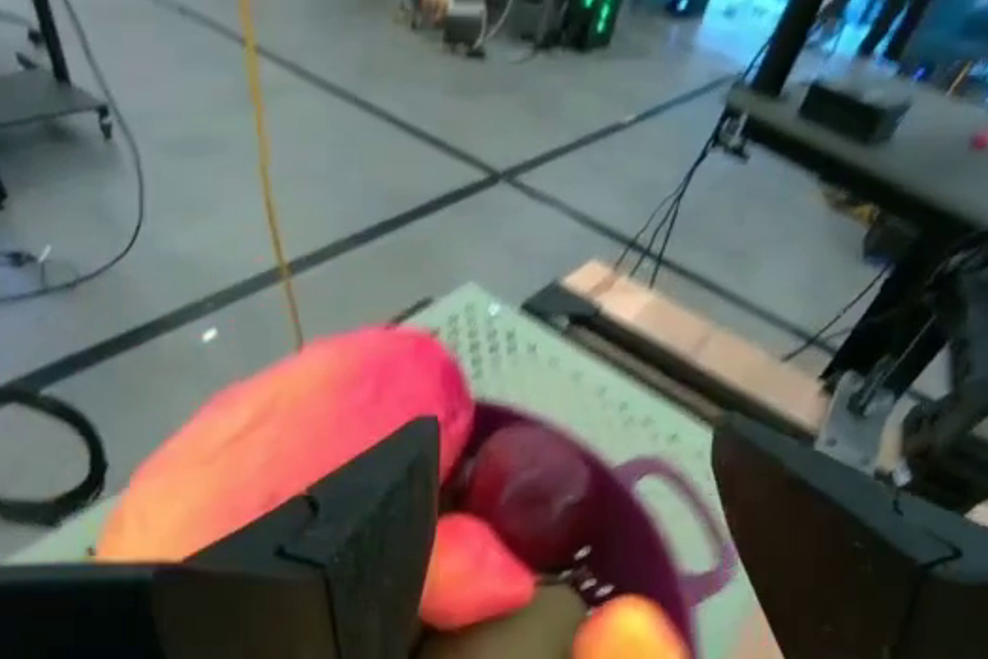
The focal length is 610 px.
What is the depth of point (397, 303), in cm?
200.6
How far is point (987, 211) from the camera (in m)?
0.74
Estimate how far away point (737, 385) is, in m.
0.59
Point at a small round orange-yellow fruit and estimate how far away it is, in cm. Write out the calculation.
Pixel: (628, 631)
Endpoints: (581, 628), (675, 628)
Size in the image = 675 - 581 = 94 px
Real size ≈ 2.6 cm
Distance from the camera = focal length × real size / size in the image = 610 × 2.6 / 94 = 16.9 cm
